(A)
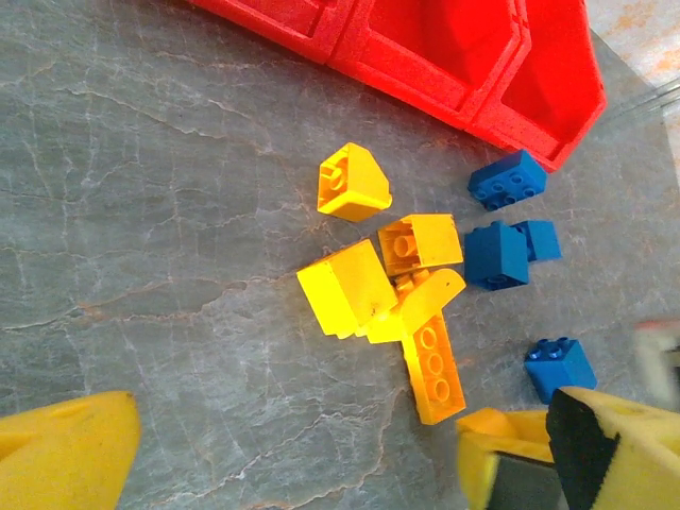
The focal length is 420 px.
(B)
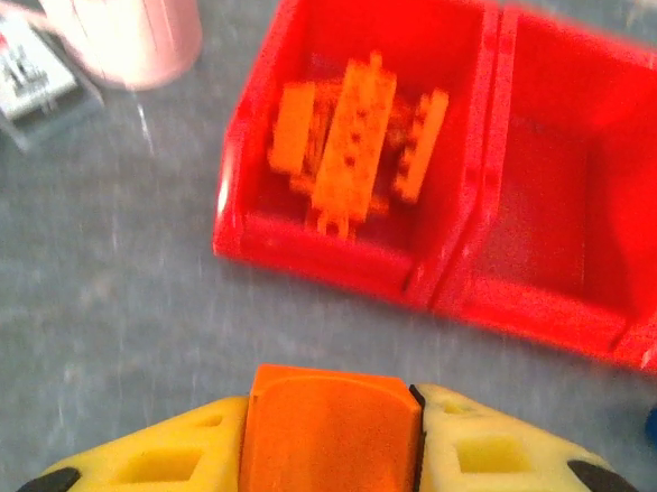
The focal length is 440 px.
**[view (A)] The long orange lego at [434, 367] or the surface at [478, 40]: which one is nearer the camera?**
Looks like the long orange lego at [434, 367].

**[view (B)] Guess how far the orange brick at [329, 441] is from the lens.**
I'd estimate 8.0 cm.

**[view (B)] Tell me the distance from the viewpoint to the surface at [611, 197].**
Its depth is about 28.6 cm.

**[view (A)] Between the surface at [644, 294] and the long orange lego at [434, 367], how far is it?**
It's about 38.4 cm.

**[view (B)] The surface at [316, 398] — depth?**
Looks like 8.2 cm.

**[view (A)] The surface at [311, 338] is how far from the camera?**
About 22.5 cm.

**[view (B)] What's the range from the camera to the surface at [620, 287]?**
25.6 cm or so.

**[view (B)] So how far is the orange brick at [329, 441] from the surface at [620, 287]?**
Somewhere around 24.6 cm.

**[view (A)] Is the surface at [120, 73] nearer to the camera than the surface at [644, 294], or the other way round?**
It looks like the surface at [120, 73] is nearer.

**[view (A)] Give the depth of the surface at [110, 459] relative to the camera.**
I'd say 8.6 cm.

